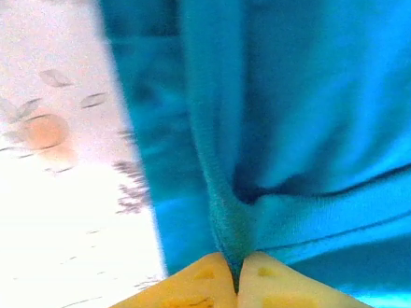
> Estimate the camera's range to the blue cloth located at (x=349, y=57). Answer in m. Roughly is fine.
0.11
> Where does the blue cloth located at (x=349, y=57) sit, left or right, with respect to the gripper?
right
